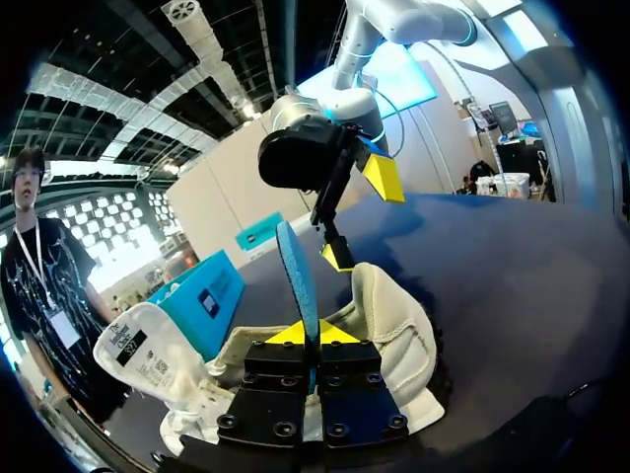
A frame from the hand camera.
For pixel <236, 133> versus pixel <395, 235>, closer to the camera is pixel <395, 235>.
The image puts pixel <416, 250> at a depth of 0.33m.
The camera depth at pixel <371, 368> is 0.07m.
